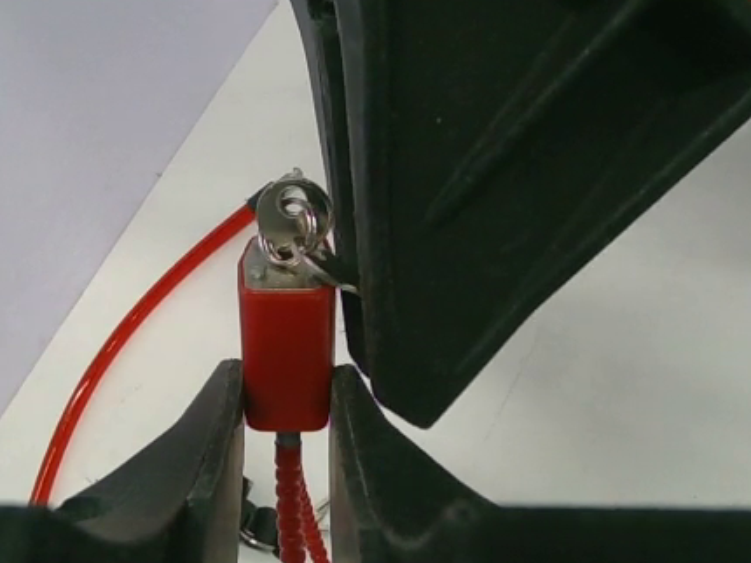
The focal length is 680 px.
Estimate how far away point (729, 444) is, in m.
0.250
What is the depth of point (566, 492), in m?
0.278
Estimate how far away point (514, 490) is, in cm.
29.2
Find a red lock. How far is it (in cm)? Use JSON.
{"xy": [287, 308], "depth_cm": 12.1}
